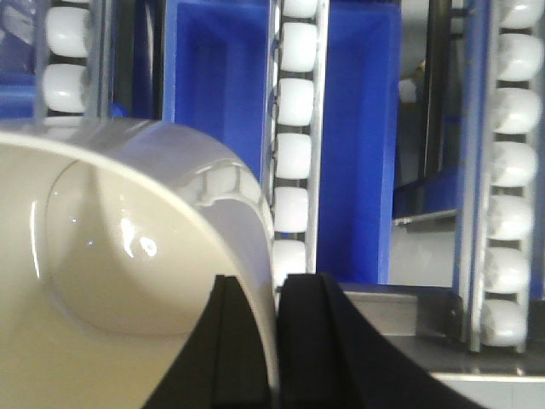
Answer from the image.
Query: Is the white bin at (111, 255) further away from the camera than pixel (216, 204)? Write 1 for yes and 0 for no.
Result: 1
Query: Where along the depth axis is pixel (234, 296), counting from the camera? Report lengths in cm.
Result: Approx. 9.6 cm.
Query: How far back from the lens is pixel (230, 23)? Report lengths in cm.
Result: Approx. 70.6 cm.
